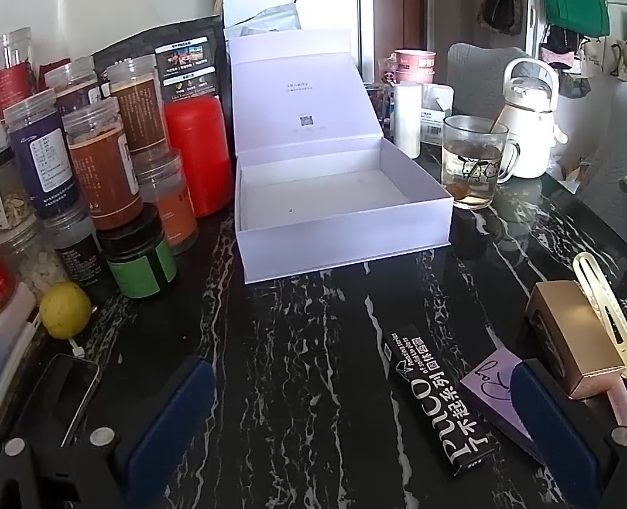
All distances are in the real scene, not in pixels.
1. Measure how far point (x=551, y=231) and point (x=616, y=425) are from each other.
0.275 metres
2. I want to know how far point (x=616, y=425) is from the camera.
0.170 metres
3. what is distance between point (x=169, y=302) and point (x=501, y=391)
0.306 metres
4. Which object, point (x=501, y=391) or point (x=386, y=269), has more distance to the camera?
point (x=386, y=269)
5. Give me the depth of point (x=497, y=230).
0.390 metres
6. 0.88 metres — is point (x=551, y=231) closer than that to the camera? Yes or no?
yes
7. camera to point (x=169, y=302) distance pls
0.341 metres
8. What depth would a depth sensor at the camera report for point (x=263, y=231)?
0.326 metres
